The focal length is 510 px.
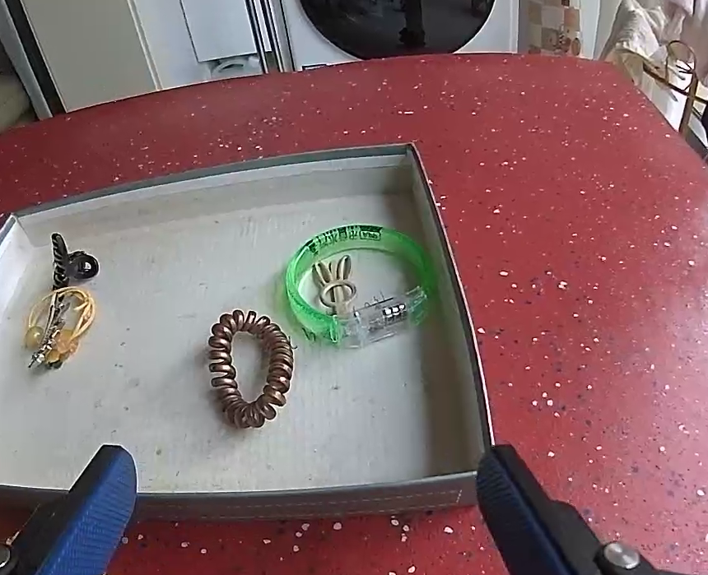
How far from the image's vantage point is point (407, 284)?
0.266 meters

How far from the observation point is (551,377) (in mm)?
225

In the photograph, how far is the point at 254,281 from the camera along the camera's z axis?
278mm

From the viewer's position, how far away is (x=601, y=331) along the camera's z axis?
23.9 cm

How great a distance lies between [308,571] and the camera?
0.569 ft

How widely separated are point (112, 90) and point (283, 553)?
1126 mm

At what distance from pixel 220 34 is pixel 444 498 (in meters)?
1.338

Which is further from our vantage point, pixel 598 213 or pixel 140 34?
pixel 140 34

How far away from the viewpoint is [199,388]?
23.1cm

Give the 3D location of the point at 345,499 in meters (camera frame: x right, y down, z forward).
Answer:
(-0.002, 0.074, 0.167)

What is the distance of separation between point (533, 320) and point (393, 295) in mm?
74

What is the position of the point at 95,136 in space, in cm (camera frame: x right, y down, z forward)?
(-25.9, -15.9, 45.3)

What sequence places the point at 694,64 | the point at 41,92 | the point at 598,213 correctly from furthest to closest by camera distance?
the point at 41,92, the point at 694,64, the point at 598,213

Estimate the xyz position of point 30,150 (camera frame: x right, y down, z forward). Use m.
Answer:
(-0.354, -0.160, 0.465)

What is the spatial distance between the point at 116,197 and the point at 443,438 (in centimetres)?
25.5

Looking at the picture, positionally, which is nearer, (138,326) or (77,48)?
(138,326)

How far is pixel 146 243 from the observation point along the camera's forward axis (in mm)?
312

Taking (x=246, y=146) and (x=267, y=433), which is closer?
(x=267, y=433)

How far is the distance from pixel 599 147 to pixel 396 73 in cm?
20.9

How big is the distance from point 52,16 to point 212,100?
2.485ft

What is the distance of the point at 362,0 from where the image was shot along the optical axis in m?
1.111

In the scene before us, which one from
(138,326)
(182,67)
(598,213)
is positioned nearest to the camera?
(138,326)

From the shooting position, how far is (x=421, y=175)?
0.921ft
